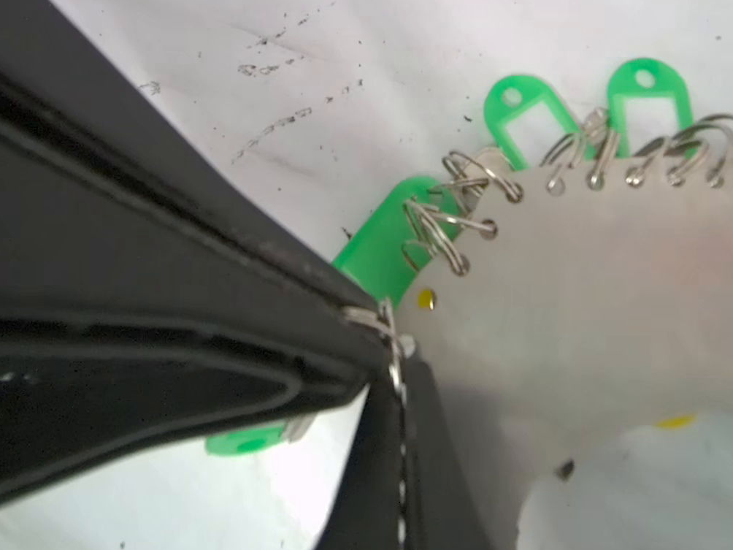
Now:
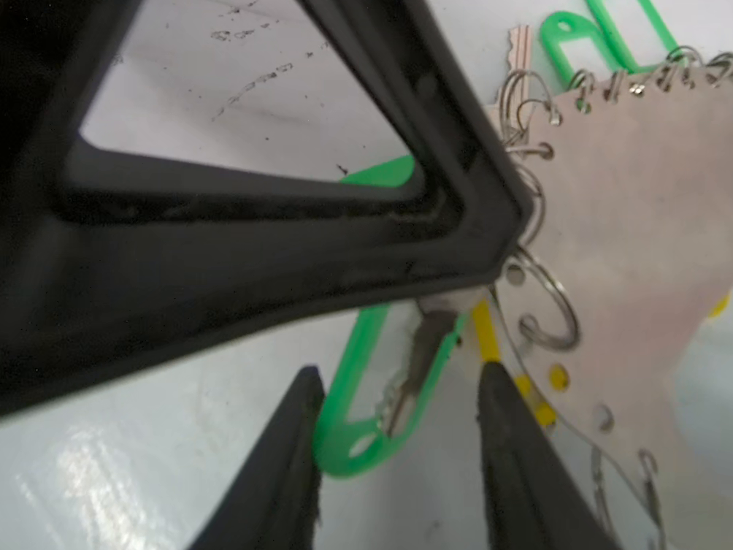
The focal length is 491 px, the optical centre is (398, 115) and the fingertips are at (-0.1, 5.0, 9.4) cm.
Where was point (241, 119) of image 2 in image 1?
[257, 165]
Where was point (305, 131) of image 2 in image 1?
[315, 185]
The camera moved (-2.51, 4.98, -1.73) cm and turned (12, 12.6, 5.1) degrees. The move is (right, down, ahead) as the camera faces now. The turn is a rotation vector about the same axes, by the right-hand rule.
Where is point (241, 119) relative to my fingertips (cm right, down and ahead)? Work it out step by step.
Same point in image 1: (257, 165)
Lens distortion: small
With the camera's turn undone = (257, 165) rotated by (-12, -12.6, -5.1) degrees = (130, 303)
Parallax in y = 303 − 119 = 184 px
Pixels from centre = 303 − 115 = 188 px
Depth = (focal length × move down − pixels from centre × move ahead) ÷ parallax = (491 × 4.98 − 188 × (-1.73)) ÷ 184 = (2445.18 − (-325.24)) ÷ 184 = 2770.42 ÷ 184 = 15.1 cm
Right of the camera = (x − centre x) × depth ÷ focal length = (241 − 398) × 15.1 ÷ 491 = -4.8 cm
Down from the camera = (y − centre y) × depth ÷ focal length = (119 − 115) × 15.1 ÷ 491 = 0.1 cm
Offset = (right, down, depth) − fingertips = (-4.8, 0.1, 15.1) − (-0.1, 5.0, 9.4) = (-4.7, -4.9, 5.7) cm
If I closed now, would that point be between the fingertips? no
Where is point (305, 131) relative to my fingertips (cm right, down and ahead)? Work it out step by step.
Same point in image 1: (315, 185)
Lens distortion: small
With the camera's turn undone = (315, 185) rotated by (-12, -12.6, -5.1) degrees = (201, 317)
Parallax in y = 317 − 131 = 186 px
Pixels from centre = 317 − 115 = 202 px
Depth = (focal length × move down − pixels from centre × move ahead) ÷ parallax = (491 × 4.98 − 202 × (-1.73)) ÷ 186 = (2445.18 − (-349.46)) ÷ 186 = 2794.64 ÷ 186 = 15.0 cm
Right of the camera = (x − centre x) × depth ÷ focal length = (305 − 398) × 15.0 ÷ 491 = -2.8 cm
Down from the camera = (y − centre y) × depth ÷ focal length = (131 − 115) × 15.0 ÷ 491 = 0.5 cm
Offset = (right, down, depth) − fingertips = (-2.8, 0.5, 15.0) − (-0.1, 5.0, 9.4) = (-2.7, -4.5, 5.6) cm
If I closed now, would that point be between the fingertips? no
